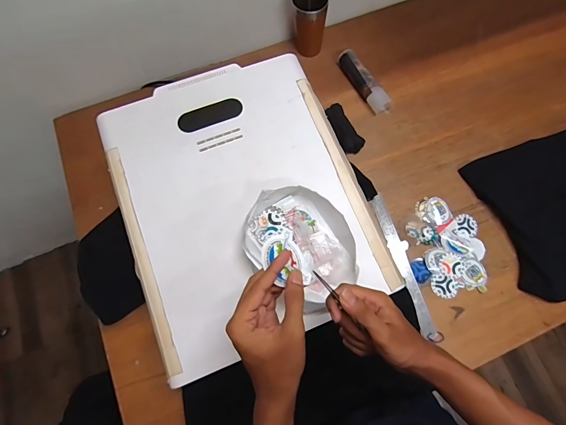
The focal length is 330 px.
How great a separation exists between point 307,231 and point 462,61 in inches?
26.35

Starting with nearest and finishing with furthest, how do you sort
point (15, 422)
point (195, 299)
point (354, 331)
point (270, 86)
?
1. point (354, 331)
2. point (195, 299)
3. point (270, 86)
4. point (15, 422)

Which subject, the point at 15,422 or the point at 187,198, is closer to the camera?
the point at 187,198

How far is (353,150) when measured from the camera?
2.551ft

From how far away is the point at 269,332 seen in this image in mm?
340

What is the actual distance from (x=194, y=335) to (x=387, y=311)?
315mm

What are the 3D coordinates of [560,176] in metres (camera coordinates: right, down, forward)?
(0.737, -0.096, 0.833)

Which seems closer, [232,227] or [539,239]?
[232,227]

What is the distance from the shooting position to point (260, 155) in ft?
2.010

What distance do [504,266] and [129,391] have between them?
2.634 ft

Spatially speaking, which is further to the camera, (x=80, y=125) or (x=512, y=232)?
(x=80, y=125)

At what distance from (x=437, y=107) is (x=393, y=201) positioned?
283 mm

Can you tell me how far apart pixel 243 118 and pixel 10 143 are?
128.2cm

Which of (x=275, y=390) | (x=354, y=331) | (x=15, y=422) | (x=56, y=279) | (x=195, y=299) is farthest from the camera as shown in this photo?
(x=56, y=279)

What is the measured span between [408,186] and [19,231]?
63.42 inches

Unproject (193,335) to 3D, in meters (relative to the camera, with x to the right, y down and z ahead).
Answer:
(-0.139, 0.193, 0.535)

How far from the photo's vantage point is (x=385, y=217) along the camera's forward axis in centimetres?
74.1

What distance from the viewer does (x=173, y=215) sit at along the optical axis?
0.584 meters

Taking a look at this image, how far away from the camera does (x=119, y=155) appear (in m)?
0.627

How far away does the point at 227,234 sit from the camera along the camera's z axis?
0.572 m

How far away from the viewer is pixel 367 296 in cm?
38.1

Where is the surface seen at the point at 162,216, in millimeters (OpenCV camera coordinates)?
(-204, 7, 583)

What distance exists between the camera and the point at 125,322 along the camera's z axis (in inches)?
27.40
